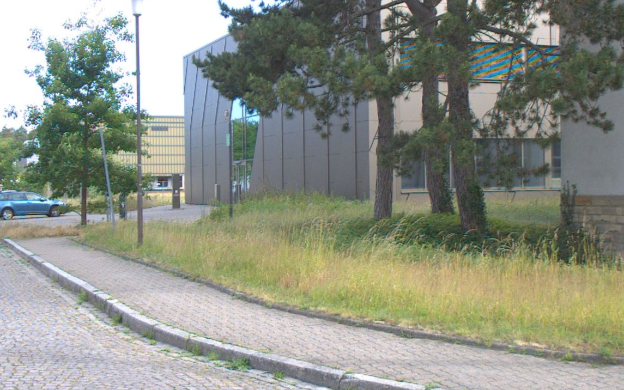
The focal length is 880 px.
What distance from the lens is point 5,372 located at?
7.46 metres

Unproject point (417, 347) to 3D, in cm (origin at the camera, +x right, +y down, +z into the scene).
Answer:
(101, 139, 850)

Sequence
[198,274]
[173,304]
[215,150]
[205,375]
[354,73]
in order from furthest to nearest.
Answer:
[215,150], [354,73], [198,274], [173,304], [205,375]

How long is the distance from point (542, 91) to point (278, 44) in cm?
589

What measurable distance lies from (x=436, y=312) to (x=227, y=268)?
16.5 ft

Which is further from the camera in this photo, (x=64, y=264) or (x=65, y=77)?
(x=65, y=77)

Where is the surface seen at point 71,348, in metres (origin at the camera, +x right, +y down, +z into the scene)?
(-2.44, 1.49, 8.86)

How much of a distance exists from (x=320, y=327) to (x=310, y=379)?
1.81m

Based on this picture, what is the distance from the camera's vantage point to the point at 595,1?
19971 mm

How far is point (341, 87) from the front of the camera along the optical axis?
18591mm

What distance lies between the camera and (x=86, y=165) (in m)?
29.7

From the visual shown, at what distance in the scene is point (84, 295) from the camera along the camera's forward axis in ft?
43.3

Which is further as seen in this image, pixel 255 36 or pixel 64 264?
pixel 255 36

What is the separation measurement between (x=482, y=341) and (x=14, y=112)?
941 inches

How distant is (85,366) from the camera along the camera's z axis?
788 centimetres

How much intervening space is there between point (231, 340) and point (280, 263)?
405cm

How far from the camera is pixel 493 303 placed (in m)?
9.34

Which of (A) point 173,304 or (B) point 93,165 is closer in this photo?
(A) point 173,304

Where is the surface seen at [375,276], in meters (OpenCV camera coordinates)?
(0.75, 0.94, 10.62)

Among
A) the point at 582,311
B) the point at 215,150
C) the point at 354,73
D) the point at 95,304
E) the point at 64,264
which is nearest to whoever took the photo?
the point at 582,311

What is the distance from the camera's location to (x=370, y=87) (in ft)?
59.5

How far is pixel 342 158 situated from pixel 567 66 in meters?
21.4

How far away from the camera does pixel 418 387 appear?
23.3 feet
